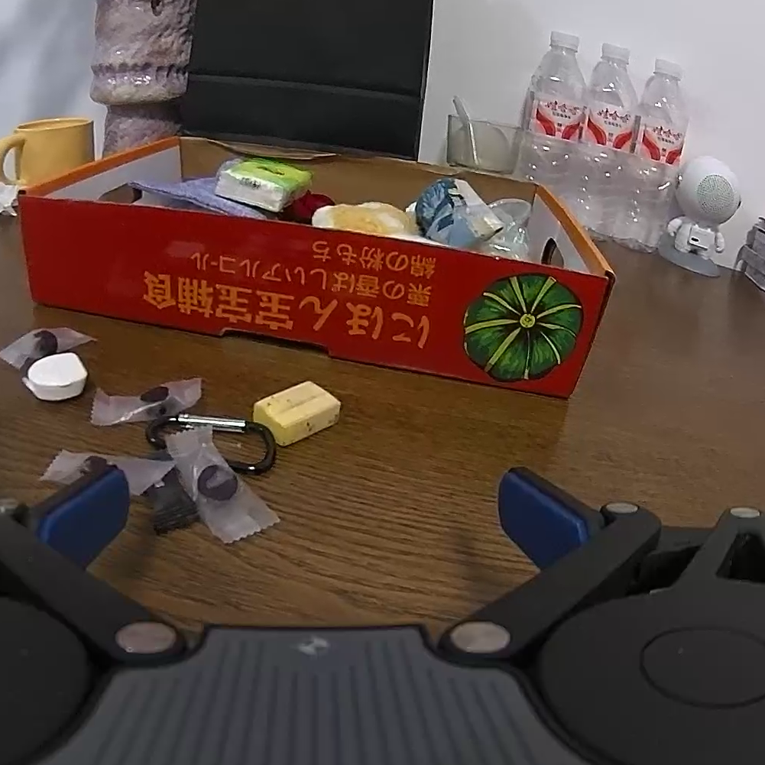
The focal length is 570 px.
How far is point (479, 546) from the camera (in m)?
0.188
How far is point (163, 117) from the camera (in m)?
0.618
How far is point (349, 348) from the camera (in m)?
0.290
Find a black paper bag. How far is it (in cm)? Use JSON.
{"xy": [312, 14], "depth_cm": 50.9}
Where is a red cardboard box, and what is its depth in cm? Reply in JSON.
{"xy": [380, 300], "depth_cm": 27.4}
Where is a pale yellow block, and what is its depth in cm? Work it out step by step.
Position in the image: (299, 411)
Opposite edges: (264, 426), (334, 397)
Span in pixels = √((334 − 264)² + (426 − 397)²) = 76 px
Physical span ≈ 3.3 cm
Distance = focal length × physical span ÷ span in pixels = 570 × 3.3 ÷ 76 = 24.8 cm
